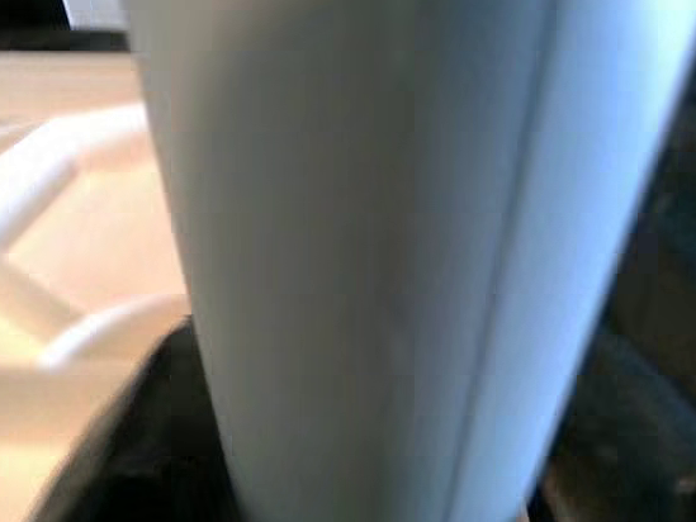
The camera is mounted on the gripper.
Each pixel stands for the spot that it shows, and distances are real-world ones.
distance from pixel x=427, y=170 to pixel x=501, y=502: 37 mm.
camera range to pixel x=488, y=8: 40 mm.
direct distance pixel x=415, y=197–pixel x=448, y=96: 9 mm.
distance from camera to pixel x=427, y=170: 45 mm.
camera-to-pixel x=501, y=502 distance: 55 mm.
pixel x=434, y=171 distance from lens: 45 mm.
